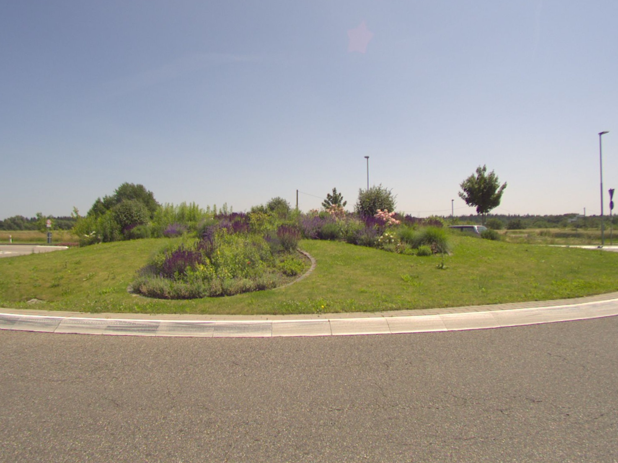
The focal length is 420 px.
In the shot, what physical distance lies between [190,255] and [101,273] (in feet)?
11.5

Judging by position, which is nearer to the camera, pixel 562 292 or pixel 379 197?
pixel 562 292

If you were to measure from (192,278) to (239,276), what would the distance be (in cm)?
101

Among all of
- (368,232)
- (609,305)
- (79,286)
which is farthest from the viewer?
(368,232)

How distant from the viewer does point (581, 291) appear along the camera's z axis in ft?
24.6

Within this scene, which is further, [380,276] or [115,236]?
[115,236]

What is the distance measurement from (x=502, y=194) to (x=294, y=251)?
34.9 metres

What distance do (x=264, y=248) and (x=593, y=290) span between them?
6285 mm

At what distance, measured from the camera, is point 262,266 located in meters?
8.63

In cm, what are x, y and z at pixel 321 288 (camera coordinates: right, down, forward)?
(23, 102, 776)

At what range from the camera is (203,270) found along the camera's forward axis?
762 centimetres

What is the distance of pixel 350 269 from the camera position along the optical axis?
9416 millimetres

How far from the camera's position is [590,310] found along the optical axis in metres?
6.54

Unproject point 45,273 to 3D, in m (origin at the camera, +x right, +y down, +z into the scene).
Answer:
(-6.92, 1.07, 10.38)

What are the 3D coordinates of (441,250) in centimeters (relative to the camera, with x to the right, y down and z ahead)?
(353, 48, 1166)

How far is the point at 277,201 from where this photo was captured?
2336cm

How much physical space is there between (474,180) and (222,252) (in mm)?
37528

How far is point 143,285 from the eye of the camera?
7.50 metres

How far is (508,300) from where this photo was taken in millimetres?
6746

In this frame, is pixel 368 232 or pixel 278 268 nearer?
pixel 278 268

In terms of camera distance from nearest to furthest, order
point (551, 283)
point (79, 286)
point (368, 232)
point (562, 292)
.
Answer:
point (562, 292)
point (551, 283)
point (79, 286)
point (368, 232)

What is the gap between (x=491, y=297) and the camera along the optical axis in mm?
7115

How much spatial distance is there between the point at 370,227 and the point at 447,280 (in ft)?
14.7
